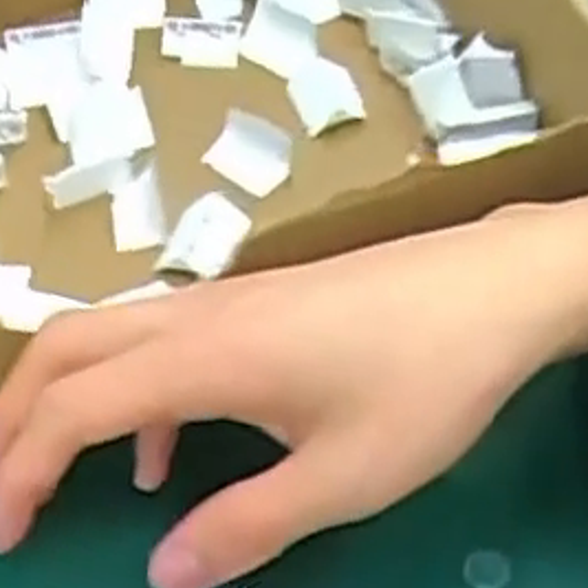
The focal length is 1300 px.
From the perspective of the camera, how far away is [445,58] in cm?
50.1

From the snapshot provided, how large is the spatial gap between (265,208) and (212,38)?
91 millimetres

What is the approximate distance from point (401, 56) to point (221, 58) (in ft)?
0.24

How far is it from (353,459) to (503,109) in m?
0.19

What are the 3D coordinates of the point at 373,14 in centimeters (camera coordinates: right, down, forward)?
(3.0, -10.9, 51.7)

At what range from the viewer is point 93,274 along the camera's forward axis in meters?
0.47

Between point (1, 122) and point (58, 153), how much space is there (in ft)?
0.09

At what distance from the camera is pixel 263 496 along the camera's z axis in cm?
33.8

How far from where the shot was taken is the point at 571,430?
1.313 feet

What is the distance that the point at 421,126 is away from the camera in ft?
1.62

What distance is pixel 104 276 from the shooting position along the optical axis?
469 millimetres

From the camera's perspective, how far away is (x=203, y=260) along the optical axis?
459 mm

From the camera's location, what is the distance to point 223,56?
1.750 feet

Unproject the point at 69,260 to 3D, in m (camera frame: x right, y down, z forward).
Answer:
(-0.083, -0.012, 0.476)

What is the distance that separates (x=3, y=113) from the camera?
0.52 metres

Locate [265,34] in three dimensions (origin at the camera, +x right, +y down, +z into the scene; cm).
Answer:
(-1.2, -10.3, 52.6)
